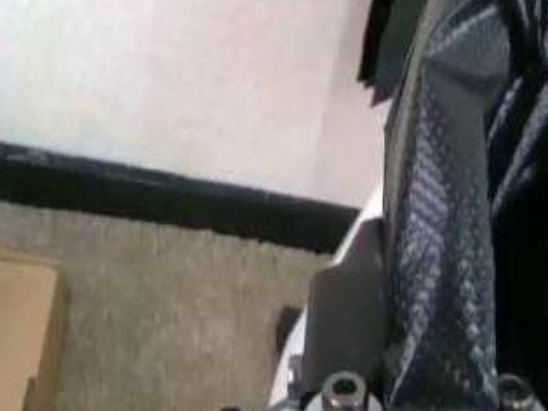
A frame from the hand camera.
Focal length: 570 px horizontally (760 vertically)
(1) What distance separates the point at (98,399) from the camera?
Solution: about 0.456 m
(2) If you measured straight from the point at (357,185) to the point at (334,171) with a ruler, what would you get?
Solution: about 0.028 m
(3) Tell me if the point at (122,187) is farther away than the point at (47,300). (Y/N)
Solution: Y
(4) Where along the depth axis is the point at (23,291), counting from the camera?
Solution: about 0.421 m
